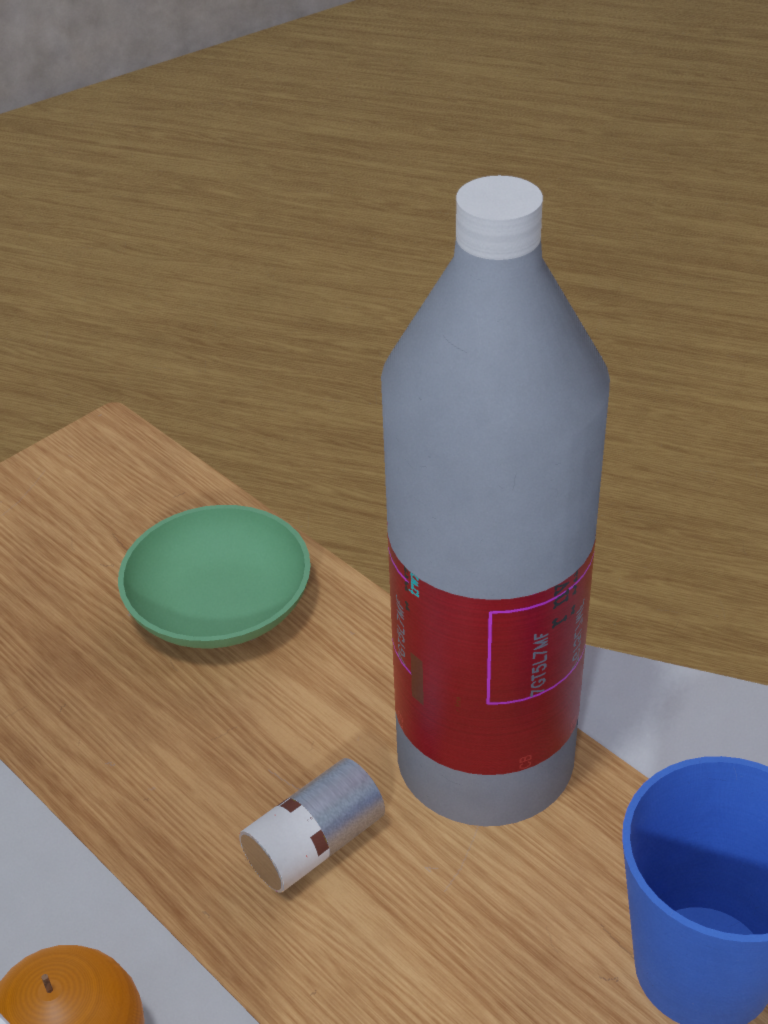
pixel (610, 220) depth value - 247cm
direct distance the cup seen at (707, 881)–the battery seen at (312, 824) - 18cm
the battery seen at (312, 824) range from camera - 64cm
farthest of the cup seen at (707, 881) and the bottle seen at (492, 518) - the cup
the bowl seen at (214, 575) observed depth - 79cm
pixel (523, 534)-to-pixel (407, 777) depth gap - 14cm
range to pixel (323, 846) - 64cm
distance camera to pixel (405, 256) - 241cm
